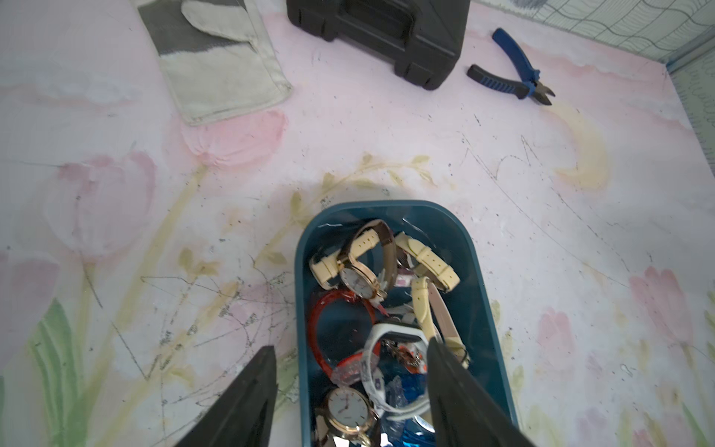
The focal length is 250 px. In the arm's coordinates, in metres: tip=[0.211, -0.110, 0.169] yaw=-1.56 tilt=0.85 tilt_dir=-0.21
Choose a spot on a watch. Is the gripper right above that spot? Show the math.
Watch: pixel (358, 278)
Going straight down, the gripper lands at: (314, 334)
Offset right in the picture ≈ 0.030 m
Offset up in the picture ≈ 0.043 m
Picture right, in the arm's axes = (cos(yaw), sin(yaw)) = (cos(-1.56), sin(-1.56)) = (0.011, -1.000)
Picture up, in the arm's axes = (-sin(yaw), cos(yaw)) = (1.000, 0.011)
Move = offset right × picture right + offset up × picture up = 0.030 × (0.011, -1.000) + 0.043 × (1.000, 0.011) = (0.043, -0.030) m
Target = tip + move = (0.211, -0.110) + (0.043, -0.030) = (0.254, -0.140) m
Length of the move = √(0.043² + (-0.030)²) = 0.052 m
Lined up (within 0.02 m)? 0.052 ≥ 0.02, so no
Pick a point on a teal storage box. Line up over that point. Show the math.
Teal storage box: pixel (418, 218)
Going straight down, the gripper lands at: (314, 334)
Offset right in the picture ≈ 0.094 m
Offset up in the picture ≈ 0.100 m
Picture right, in the arm's axes = (cos(yaw), sin(yaw)) = (cos(-1.56), sin(-1.56)) = (0.011, -1.000)
Picture up, in the arm's axes = (-sin(yaw), cos(yaw)) = (1.000, 0.011)
Move = offset right × picture right + offset up × picture up = 0.094 × (0.011, -1.000) + 0.100 × (1.000, 0.011) = (0.101, -0.093) m
Target = tip + move = (0.211, -0.110) + (0.101, -0.093) = (0.312, -0.203) m
Length of the move = √(0.101² + (-0.093)²) = 0.137 m
Already lined up (within 0.02 m)? 0.137 ≥ 0.02, so no
